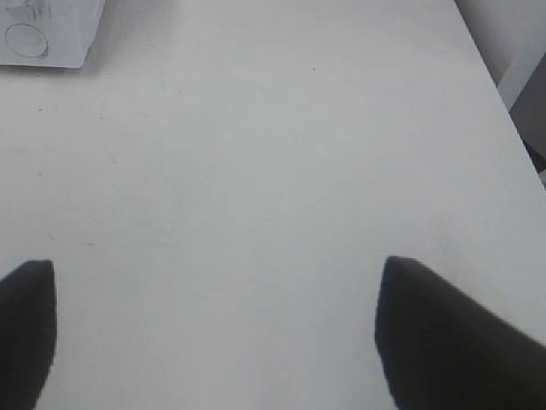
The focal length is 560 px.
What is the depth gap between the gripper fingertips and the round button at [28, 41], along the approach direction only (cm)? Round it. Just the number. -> 40
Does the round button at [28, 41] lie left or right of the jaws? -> left
